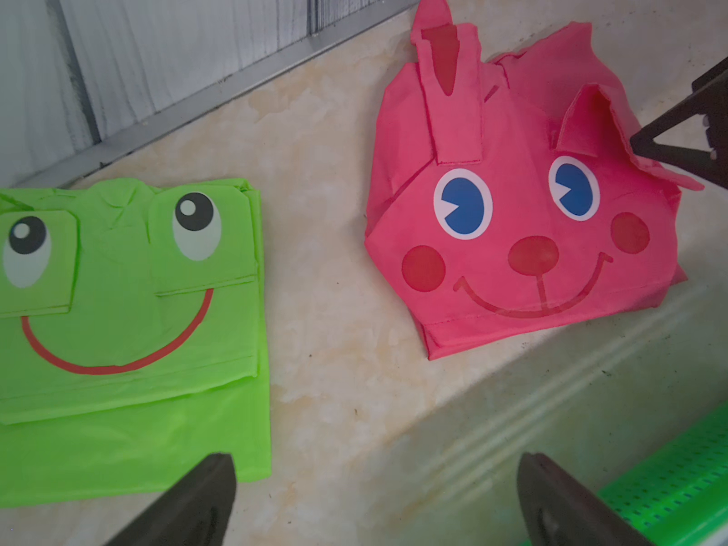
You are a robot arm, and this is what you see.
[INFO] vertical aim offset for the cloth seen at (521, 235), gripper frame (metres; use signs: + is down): -0.010
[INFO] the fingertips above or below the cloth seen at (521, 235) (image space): below
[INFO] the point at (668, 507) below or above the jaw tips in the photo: below
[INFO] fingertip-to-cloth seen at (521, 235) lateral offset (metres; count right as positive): 0.127
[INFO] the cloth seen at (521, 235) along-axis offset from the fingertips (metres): 0.176
